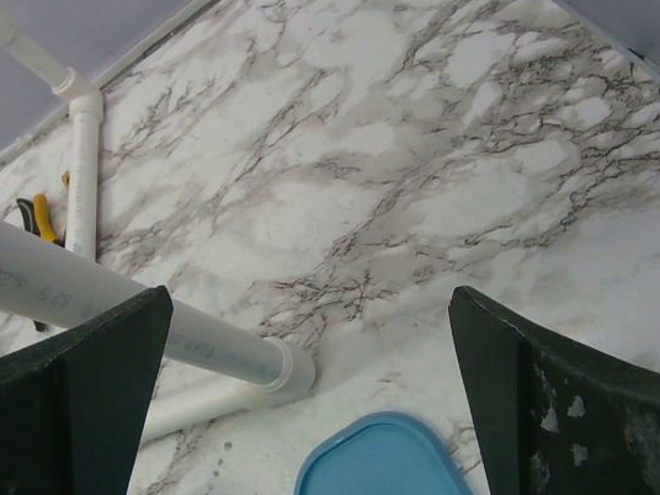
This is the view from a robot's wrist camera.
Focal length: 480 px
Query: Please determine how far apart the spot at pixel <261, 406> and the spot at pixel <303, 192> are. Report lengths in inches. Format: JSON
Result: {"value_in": 6.5}
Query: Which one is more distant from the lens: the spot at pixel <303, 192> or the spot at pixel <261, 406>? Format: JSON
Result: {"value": "spot at pixel <303, 192>"}
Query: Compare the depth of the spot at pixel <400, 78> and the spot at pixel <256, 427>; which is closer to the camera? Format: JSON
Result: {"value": "spot at pixel <256, 427>"}
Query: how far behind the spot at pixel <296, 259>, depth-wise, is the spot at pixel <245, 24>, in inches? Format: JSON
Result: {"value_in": 5.0}
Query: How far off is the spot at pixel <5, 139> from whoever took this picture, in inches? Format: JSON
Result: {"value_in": 23.5}
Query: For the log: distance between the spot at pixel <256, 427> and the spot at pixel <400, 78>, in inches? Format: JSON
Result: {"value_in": 11.4}
